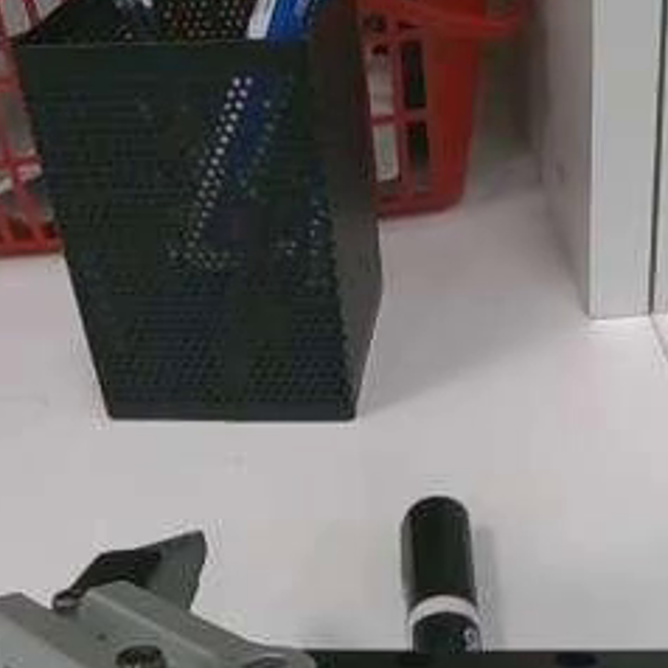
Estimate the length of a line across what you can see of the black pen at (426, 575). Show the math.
Actual size ≈ 1.5 cm
Edge pixels: (401, 578), (471, 572)
Apparent size = √((471 - 401)² + (578 - 572)²) = 70 px
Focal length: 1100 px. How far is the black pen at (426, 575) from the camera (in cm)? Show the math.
Distance from the camera = focal length × actual size / apparent size = 1100 × 1.5 / 70 = 23.6 cm
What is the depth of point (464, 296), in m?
0.353
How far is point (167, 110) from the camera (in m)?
0.257
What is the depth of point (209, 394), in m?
0.302
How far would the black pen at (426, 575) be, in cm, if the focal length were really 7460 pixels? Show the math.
Distance from the camera = focal length × actual size / apparent size = 7460 × 1.5 / 70 = 159.9 cm
